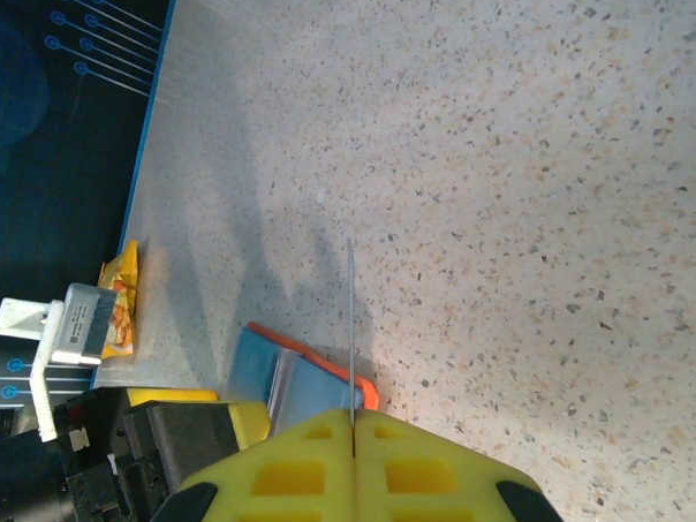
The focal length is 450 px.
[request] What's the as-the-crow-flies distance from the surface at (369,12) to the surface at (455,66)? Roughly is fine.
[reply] Approx. 97 millimetres.
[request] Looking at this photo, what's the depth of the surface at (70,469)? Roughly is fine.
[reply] Approx. 200 millimetres.
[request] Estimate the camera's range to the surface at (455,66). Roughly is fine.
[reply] Approx. 220 millimetres.
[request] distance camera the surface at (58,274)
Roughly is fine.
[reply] Approx. 645 millimetres.
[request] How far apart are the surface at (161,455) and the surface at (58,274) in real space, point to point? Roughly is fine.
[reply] Approx. 560 millimetres.
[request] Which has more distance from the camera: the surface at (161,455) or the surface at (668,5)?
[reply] The surface at (161,455).
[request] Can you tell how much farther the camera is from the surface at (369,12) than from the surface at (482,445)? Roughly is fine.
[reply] Approx. 113 millimetres.
